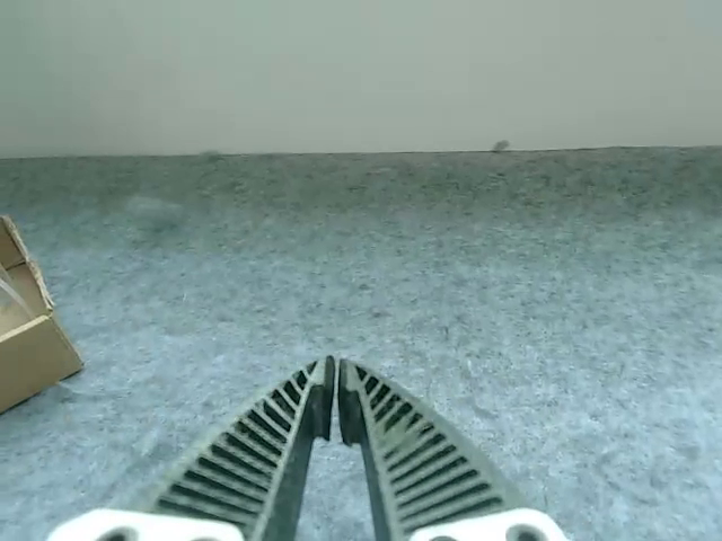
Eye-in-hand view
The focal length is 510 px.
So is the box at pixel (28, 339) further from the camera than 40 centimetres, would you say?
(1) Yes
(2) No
2
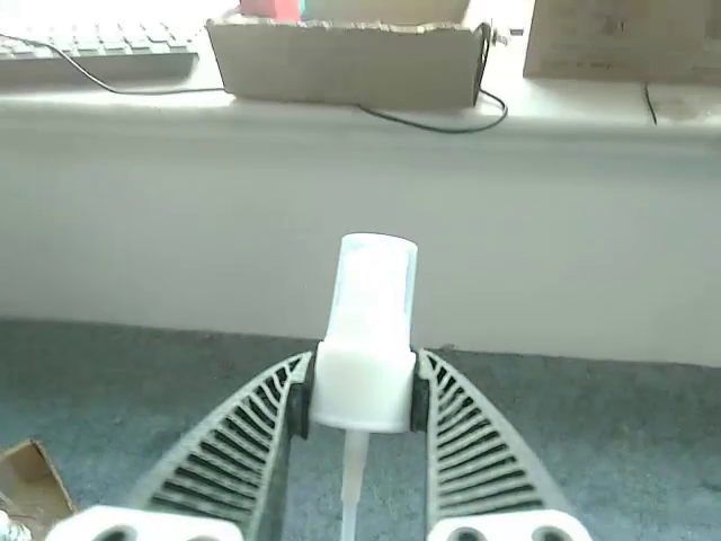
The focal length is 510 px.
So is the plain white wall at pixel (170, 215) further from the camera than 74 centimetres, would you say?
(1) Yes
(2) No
2
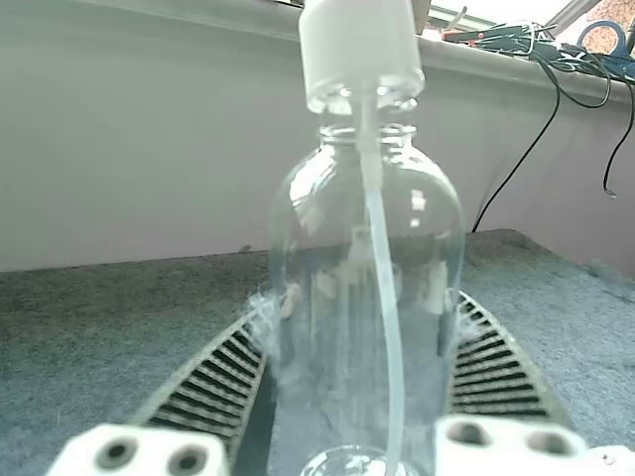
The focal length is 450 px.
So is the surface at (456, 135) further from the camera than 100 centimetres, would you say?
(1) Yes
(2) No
2
